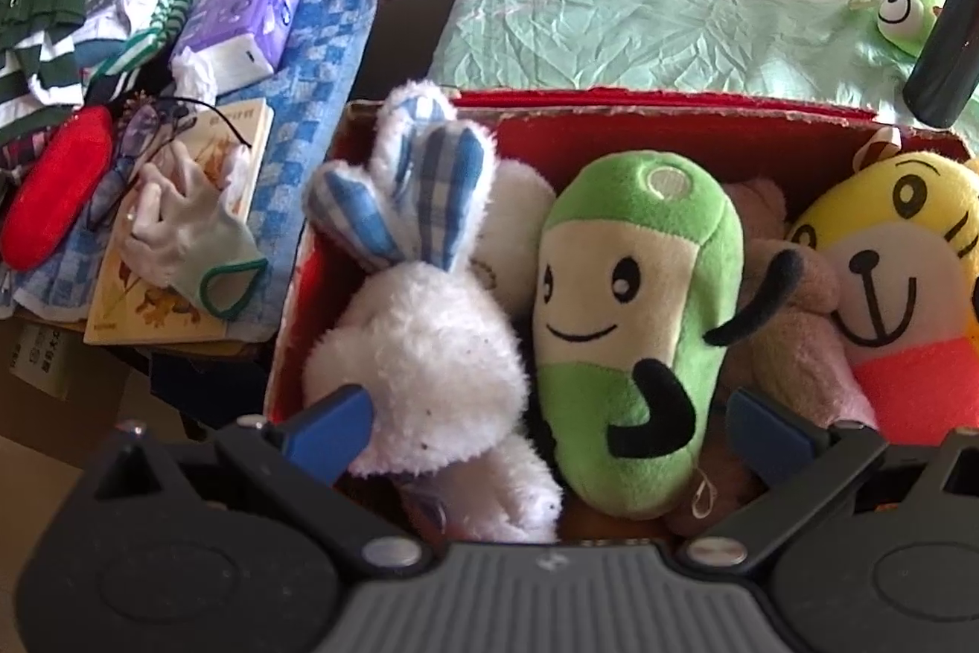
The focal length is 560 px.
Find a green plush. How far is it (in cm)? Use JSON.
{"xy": [639, 310], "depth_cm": 17.5}
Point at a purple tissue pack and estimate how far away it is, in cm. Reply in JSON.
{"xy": [244, 12], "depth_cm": 40.6}
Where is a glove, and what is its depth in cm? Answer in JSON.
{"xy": [190, 238], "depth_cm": 32.2}
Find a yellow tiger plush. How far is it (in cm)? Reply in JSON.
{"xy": [904, 266], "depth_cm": 18.6}
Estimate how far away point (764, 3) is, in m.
0.479
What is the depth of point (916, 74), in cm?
40.0
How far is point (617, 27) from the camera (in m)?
0.454
